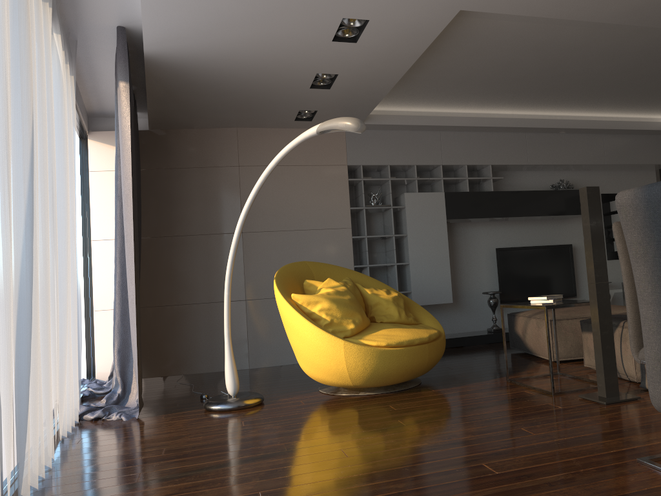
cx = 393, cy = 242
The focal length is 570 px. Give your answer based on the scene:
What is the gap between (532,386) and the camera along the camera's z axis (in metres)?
3.81

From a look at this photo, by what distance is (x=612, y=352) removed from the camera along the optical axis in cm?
336

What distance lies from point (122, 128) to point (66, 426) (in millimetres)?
1958

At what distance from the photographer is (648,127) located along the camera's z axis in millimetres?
7301

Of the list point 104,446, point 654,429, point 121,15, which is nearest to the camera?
point 654,429

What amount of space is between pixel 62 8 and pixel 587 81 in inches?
183

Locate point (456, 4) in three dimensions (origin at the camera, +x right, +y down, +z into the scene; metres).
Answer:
(0.41, -1.51, 3.59)

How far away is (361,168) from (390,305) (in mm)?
2211

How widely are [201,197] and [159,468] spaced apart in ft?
12.0

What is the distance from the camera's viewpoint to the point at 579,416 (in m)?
3.02

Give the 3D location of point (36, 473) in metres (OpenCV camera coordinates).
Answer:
(-1.48, 0.96, 2.36)

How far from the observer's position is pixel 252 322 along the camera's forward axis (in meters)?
5.81

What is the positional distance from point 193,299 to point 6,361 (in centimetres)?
388

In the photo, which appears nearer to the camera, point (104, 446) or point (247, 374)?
point (104, 446)

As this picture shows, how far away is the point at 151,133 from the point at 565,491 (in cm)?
529

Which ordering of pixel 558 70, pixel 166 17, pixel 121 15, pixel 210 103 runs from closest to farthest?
pixel 166 17 → pixel 121 15 → pixel 210 103 → pixel 558 70

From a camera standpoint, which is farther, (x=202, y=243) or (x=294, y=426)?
(x=202, y=243)

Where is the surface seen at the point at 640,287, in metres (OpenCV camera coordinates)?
(0.62, 0.11, 1.42)

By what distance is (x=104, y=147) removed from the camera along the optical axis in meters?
5.74

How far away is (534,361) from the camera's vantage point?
4.99 m

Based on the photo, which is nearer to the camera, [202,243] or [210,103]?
[210,103]

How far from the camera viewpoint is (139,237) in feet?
17.7

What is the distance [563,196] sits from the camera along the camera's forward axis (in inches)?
278
